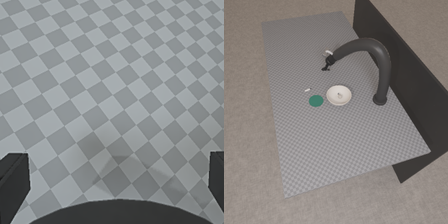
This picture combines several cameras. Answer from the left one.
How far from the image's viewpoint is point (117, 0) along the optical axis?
22.1cm

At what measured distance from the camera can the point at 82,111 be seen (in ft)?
0.584

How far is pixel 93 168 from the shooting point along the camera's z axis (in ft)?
0.546

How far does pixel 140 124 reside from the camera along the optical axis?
0.183m

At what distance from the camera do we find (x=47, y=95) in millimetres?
177

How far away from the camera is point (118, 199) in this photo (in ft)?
0.157

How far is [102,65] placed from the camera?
194 millimetres

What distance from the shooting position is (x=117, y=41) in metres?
0.205

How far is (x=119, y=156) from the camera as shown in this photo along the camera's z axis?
0.172 meters
